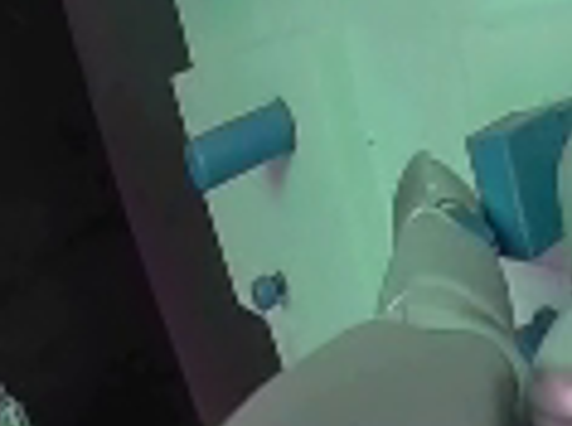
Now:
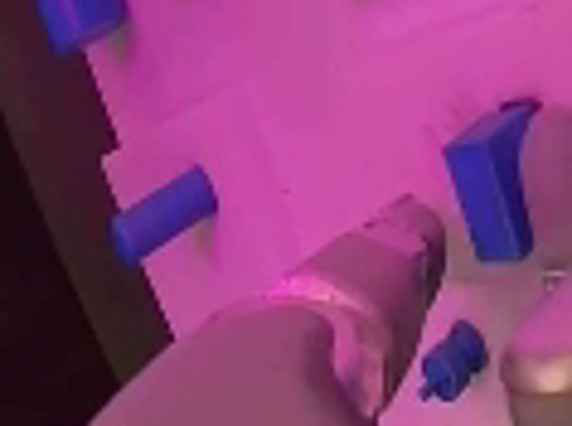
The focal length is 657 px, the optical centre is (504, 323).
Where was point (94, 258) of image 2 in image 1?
[150, 180]
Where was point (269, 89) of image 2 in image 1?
[368, 35]
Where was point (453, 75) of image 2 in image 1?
out of view
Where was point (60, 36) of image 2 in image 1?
out of view
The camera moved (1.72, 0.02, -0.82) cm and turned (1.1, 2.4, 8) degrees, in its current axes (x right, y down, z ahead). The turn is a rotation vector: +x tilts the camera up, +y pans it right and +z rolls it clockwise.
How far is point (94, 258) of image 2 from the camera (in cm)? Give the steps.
In image 1: (150, 180)
Lens distortion: too large to triangulate
Estimated depth ≈ 44.1 cm
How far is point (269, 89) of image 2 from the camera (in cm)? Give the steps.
In image 1: (368, 35)
Lens distortion: too large to triangulate
Estimated depth ≈ 19.9 cm
